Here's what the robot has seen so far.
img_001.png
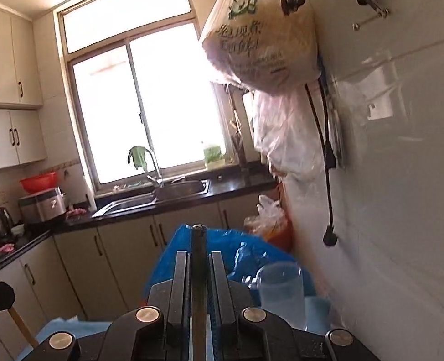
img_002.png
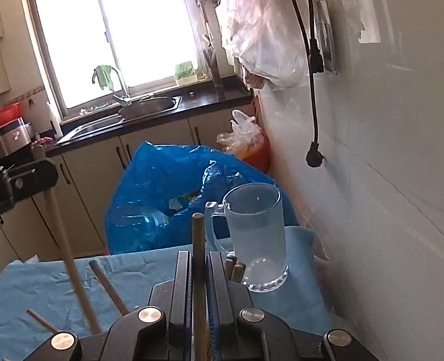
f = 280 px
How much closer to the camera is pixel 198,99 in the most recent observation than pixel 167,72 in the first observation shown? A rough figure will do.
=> 0.5 metres
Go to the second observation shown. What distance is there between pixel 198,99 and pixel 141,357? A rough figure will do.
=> 1.5 metres
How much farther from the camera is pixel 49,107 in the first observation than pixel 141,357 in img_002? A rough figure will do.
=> 1.9 metres
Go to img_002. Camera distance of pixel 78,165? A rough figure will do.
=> 1.4 metres
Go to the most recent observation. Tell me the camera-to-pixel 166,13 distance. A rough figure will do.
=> 1.6 metres
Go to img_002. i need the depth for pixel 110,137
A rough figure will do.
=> 1.4 metres
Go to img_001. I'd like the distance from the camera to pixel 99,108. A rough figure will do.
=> 2.1 metres
